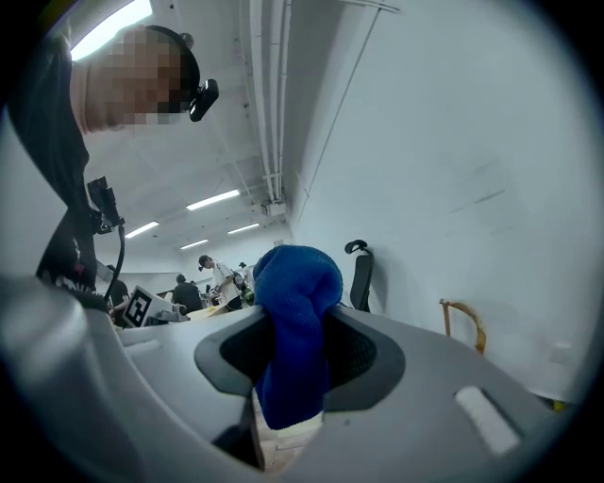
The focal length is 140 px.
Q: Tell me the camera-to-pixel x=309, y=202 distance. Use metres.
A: 2.58 meters.
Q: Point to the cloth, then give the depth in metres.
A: x=294, y=324, 0.08 meters
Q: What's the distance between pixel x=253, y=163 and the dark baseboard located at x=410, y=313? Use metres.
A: Dark baseboard not visible.
